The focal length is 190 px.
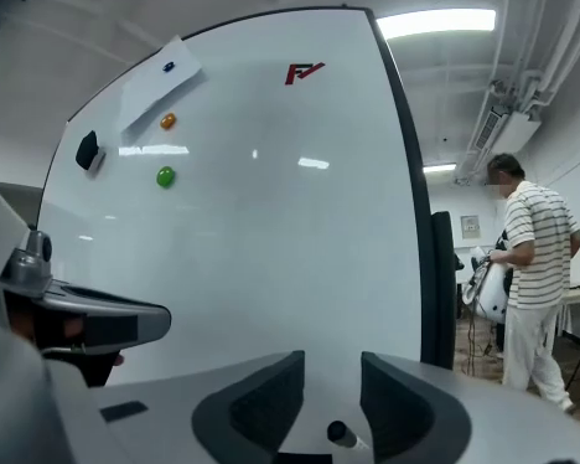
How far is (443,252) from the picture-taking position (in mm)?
161

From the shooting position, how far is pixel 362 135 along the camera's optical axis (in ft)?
0.727

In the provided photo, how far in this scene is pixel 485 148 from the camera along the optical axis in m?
2.112

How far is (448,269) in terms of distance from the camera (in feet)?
0.505

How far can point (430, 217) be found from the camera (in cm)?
17.9

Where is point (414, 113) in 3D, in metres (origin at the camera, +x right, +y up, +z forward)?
(1.897, 2.027, 2.419)

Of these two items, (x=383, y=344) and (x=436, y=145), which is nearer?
(x=383, y=344)

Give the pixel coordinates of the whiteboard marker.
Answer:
(338, 433)

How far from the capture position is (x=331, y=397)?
0.163 metres

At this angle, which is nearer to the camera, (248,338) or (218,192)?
(248,338)

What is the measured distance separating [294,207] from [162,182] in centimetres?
20.3

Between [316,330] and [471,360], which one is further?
[471,360]

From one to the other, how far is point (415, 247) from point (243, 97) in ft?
1.087

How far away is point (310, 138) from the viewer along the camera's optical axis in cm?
23.5

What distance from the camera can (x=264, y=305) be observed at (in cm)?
20.1

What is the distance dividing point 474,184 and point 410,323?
16.628 ft

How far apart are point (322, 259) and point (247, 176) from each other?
0.140 meters

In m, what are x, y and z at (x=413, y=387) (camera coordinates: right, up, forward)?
(0.045, -0.059, 0.046)
